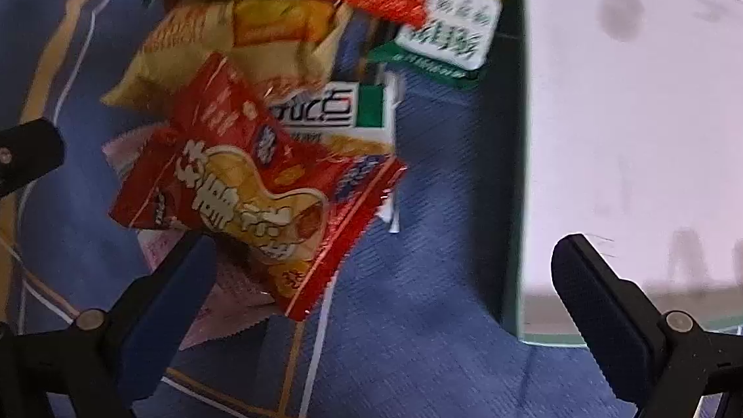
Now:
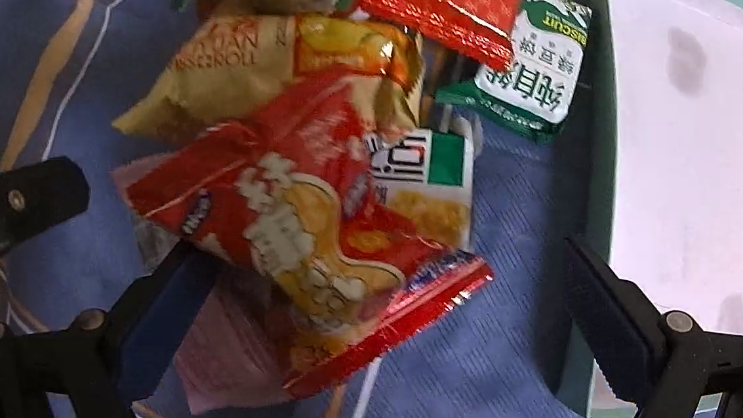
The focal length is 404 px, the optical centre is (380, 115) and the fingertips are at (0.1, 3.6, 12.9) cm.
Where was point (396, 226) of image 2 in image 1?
[314, 157]
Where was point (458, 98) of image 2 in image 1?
[388, 56]
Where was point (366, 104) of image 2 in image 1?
[290, 64]
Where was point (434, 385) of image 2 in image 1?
[383, 312]
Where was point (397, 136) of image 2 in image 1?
[320, 89]
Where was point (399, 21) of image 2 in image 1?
out of view
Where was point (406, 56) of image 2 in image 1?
[328, 23]
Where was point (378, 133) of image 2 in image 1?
[306, 86]
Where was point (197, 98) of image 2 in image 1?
[163, 71]
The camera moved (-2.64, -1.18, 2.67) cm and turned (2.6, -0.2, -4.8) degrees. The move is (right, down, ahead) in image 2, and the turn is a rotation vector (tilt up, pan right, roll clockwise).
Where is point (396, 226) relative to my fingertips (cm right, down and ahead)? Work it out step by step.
In image 1: (314, 157)
Lens distortion: small
With the camera's turn undone = (314, 157) rotated by (-2.6, 0.2, 4.8) degrees = (311, 170)
Shift in x = 311 - 396 = -85 px
Pixels from centre = 311 - 380 = -69 px
Depth = (focal length * move right - pixels from centre * move ahead) / shift = (404 * (-2.64) - (-69) * 2.67) / (-85) = (-1066.56 - (-184.23)) / (-85) = -882.33 / (-85) = 10.4 cm
Right of the camera = (x - centre x) * depth / focal length = (396 - 380) * 10.4 / 404 = 0.4 cm
Down from the camera = (y - centre y) * depth / focal length = (226 - 115) * 10.4 / 404 = 2.9 cm
Offset = (right, down, depth) - fingertips = (0.4, 2.9, 10.4) - (0.1, 3.6, 12.9) = (0.3, -0.7, -2.5) cm
Between the fingers? maybe
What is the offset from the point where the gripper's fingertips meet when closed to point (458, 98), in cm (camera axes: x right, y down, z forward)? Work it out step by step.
In image 1: (388, 56)
Lens distortion: small
With the camera's turn undone = (388, 56) rotated by (-2.6, 0.2, 4.8) degrees = (393, 76)
Shift in x = 393 - 458 = -65 px
Pixels from centre = 393 - 380 = 13 px
Depth = (focal length * move right - pixels from centre * move ahead) / shift = (404 * (-2.64) - 13 * 2.67) / (-65) = (-1066.56 - 34.71) / (-65) = -1101.27 / (-65) = 16.9 cm
Right of the camera = (x - centre x) * depth / focal length = (458 - 380) * 16.9 / 404 = 3.3 cm
Down from the camera = (y - centre y) * depth / focal length = (98 - 115) * 16.9 / 404 = -0.7 cm
Offset = (right, down, depth) - fingertips = (3.3, -0.7, 16.9) - (0.1, 3.6, 12.9) = (3.2, -4.3, 4.0) cm
Between the fingers? no
